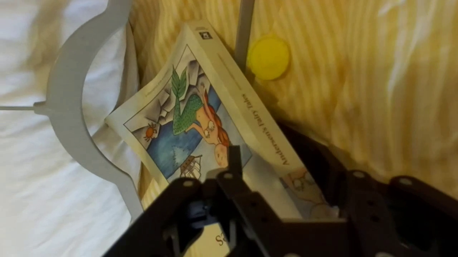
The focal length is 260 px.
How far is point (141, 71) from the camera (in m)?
0.273
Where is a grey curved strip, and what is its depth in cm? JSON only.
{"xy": [68, 89], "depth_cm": 17.2}
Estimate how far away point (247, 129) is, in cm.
16.3
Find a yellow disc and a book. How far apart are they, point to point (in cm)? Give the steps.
Yellow disc: pixel (269, 57), depth ≈ 19.1 cm
Book: pixel (243, 96), depth ≈ 17.3 cm
Difference across the image ≈ 3.7 cm
Depth difference = 19.1 - 17.3 = 1.8 cm
Distance = sqrt(difference across the image^2 + depth difference^2) = sqrt(3.7^2 + 1.8^2) = 4.1 cm
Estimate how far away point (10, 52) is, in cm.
16.4
